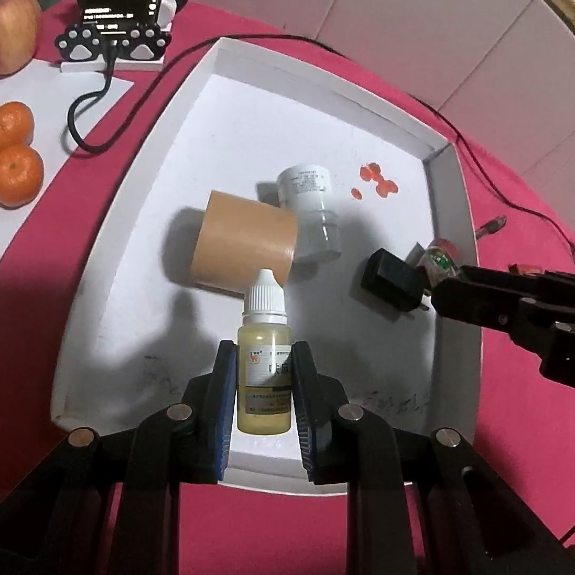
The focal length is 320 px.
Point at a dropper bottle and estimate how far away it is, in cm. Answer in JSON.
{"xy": [264, 358], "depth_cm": 10.9}
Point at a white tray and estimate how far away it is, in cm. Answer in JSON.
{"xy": [182, 106], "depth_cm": 20.7}
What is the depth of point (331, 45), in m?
0.328
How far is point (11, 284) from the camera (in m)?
0.156
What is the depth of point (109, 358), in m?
0.161
